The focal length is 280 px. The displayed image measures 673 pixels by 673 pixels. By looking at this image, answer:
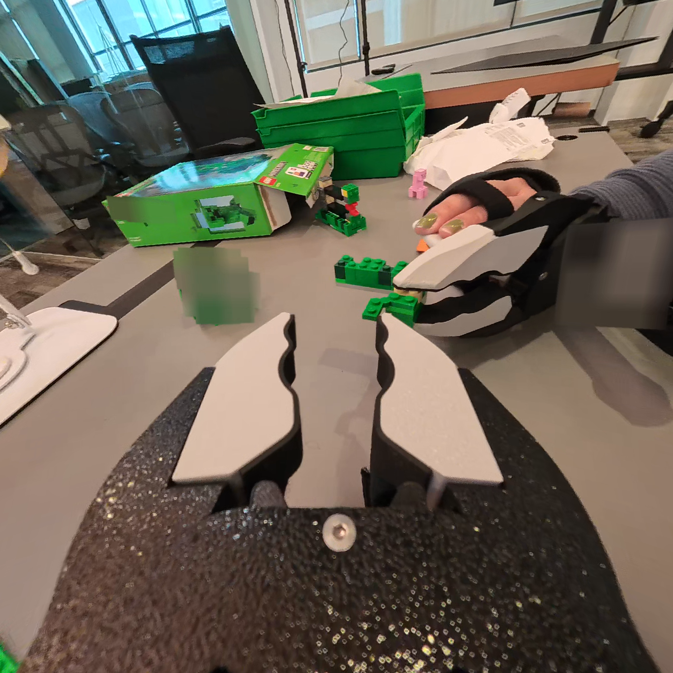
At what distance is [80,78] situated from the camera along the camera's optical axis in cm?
419.7

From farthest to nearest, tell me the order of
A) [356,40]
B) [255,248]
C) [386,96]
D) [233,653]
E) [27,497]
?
[356,40]
[386,96]
[255,248]
[27,497]
[233,653]

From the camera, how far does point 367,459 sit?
0.579 feet

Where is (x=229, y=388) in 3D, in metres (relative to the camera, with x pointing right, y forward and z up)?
(-0.032, 0.085, -0.016)

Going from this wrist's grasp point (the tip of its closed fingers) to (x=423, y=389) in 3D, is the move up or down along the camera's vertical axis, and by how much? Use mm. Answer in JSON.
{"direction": "down", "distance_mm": 25}

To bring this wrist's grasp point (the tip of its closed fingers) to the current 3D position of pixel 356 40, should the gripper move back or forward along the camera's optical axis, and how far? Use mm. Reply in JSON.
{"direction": "forward", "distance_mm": 3021}

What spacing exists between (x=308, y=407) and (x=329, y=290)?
0.478 ft

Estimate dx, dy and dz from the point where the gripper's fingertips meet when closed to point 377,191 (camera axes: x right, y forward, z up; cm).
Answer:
(7.3, 35.5, 24.8)

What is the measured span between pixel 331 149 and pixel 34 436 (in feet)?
1.841

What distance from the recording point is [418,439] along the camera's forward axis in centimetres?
7.1

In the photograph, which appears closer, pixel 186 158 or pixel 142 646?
pixel 142 646

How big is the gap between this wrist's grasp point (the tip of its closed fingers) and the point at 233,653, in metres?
0.119

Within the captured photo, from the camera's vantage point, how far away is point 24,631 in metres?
0.142

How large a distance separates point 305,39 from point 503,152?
4.362 metres

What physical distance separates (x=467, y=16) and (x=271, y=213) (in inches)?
156.99

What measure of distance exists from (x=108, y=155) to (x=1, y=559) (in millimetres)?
3495

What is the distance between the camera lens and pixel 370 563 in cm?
4.6

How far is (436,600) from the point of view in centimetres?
4.2

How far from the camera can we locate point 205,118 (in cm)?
109.7

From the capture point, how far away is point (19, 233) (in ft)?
9.554

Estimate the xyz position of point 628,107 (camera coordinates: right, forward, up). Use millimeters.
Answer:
(2644, 2555, 2070)

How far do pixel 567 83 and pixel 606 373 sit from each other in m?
0.662

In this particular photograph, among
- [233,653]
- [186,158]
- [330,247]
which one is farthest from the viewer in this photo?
[186,158]

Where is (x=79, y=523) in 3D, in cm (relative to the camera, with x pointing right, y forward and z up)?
(-15.9, 17.5, -11.6)

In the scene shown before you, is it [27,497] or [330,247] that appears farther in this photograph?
[330,247]

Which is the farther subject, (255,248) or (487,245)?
(255,248)

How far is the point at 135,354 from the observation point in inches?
11.19
